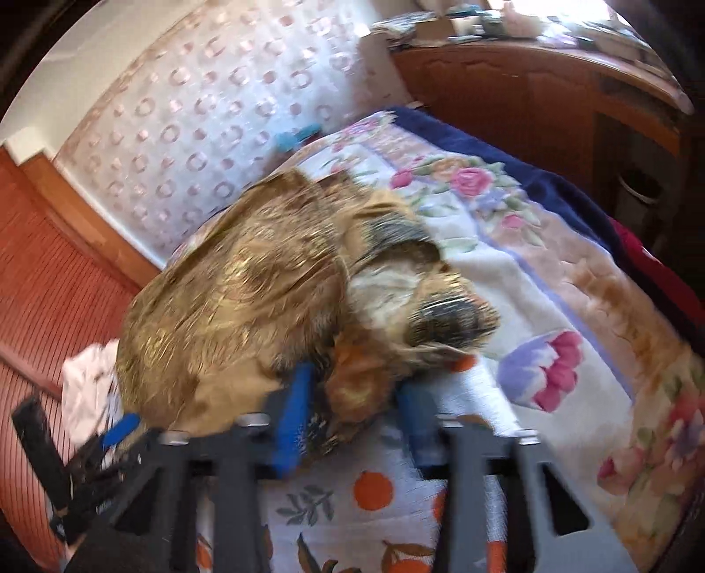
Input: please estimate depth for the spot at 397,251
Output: Approximately 0.150 m.
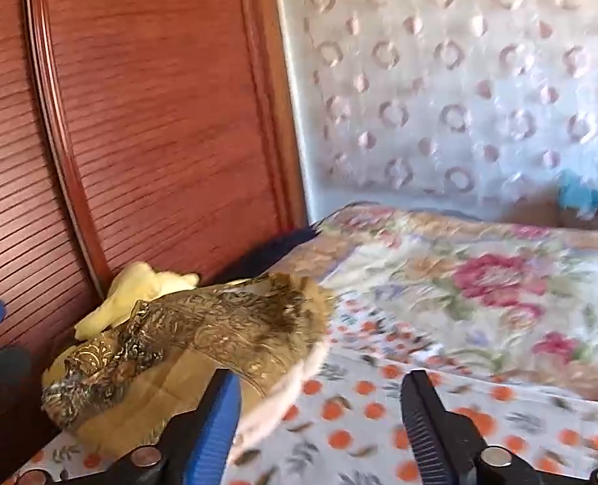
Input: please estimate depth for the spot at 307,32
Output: Approximately 2.011 m.
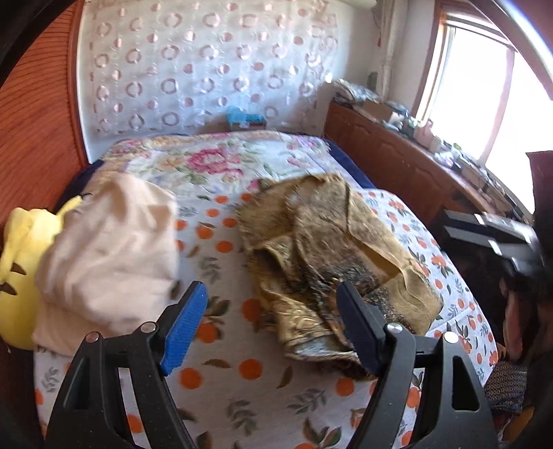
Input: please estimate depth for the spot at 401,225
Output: Approximately 0.355 m.
